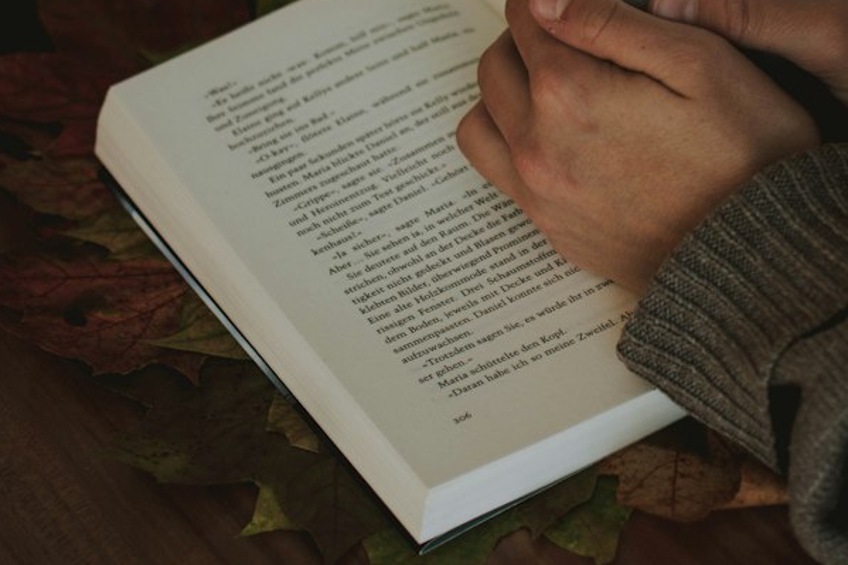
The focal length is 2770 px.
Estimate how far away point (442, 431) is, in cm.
78.8
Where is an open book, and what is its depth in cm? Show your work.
Pixel: (387, 237)
Edges: (238, 30), (561, 475)
Apparent size = √((561 - 238)² + (475 - 30)²) = 550 px
Physical size ≈ 16.8 cm
Depth = focal length · physical size / apparent size = 2770 · 16.8 / 550 = 84.6 cm
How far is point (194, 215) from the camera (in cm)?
85.0
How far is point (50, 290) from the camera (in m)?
0.858
